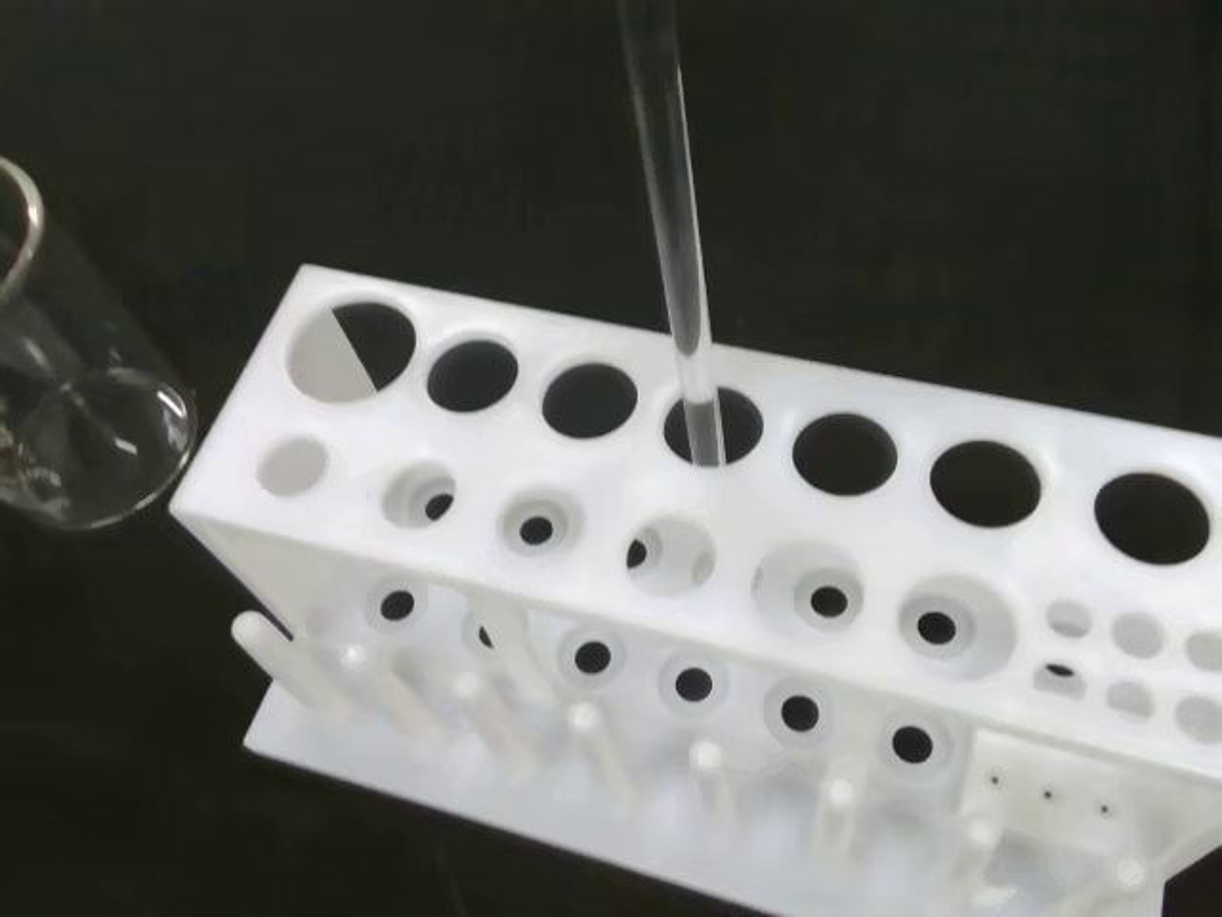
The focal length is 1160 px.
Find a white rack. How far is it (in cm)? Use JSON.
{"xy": [766, 629], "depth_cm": 22.5}
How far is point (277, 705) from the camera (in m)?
0.319
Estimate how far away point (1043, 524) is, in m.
0.230
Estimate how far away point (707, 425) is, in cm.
25.5
